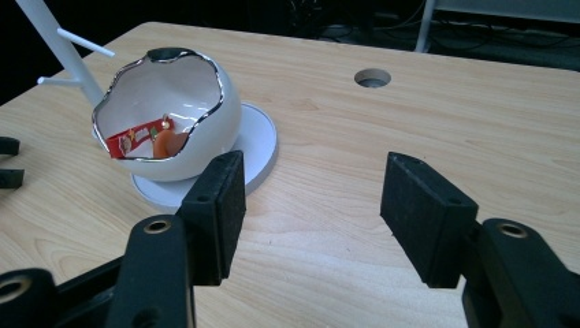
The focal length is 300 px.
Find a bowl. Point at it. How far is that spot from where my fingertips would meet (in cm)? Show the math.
Where the fingertips would meet: pixel (313, 181), depth ≈ 11.2 cm
Bowl: pixel (171, 97), depth ≈ 33.1 cm
Forward = object depth - fingertip depth = 33.1 - 11.2 = 21.9 cm
Right of the fingertips ≈ -14.0 cm
Down from the fingertips ≈ -8.0 cm
Total distance = √(forward² + right² + down²) = √(21.9² + (-14.0)² + (-8.0)²) = 27.2 cm
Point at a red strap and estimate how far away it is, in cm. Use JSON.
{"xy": [126, 140], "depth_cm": 26.1}
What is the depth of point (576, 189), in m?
0.264
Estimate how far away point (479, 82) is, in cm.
37.9
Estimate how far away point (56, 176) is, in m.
0.356
